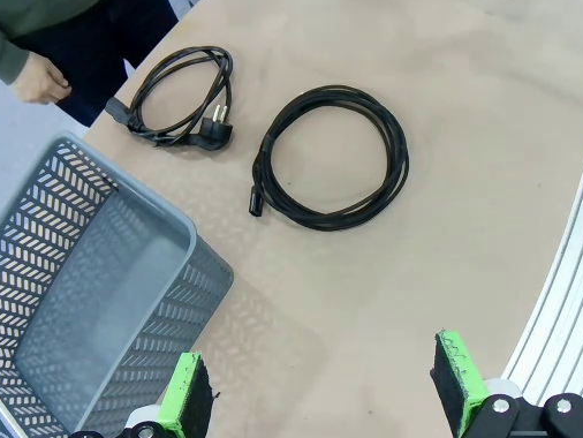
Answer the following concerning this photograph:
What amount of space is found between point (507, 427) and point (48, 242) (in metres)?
0.49

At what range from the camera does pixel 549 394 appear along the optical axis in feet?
1.48

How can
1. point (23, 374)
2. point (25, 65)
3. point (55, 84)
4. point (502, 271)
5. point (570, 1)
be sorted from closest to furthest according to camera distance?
point (502, 271)
point (23, 374)
point (570, 1)
point (25, 65)
point (55, 84)

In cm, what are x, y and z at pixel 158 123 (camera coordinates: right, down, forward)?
(-17.3, -12.3, 51.2)

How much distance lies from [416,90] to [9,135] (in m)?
2.00

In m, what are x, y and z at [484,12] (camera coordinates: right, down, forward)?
(0.266, -0.298, 0.495)

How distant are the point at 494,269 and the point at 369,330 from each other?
0.14m

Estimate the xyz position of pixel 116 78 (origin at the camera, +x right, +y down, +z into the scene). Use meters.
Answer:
(-0.392, -0.311, 0.839)

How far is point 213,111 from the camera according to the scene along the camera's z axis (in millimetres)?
503

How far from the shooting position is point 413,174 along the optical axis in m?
0.43

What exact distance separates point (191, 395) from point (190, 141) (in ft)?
1.31

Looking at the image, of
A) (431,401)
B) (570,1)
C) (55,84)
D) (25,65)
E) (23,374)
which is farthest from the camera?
(55,84)

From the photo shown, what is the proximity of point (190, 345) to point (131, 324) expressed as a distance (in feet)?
0.26

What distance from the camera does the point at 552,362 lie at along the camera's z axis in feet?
1.52

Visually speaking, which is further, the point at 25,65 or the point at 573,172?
the point at 25,65

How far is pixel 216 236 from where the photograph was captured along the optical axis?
1.462 feet

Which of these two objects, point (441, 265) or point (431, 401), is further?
point (441, 265)

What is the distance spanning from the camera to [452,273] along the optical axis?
38.9cm

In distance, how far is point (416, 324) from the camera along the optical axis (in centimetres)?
38.0

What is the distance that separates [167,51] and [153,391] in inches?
17.77

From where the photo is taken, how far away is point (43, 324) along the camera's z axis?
1.467 feet

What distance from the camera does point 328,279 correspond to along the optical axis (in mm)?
409

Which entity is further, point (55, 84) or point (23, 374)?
point (55, 84)
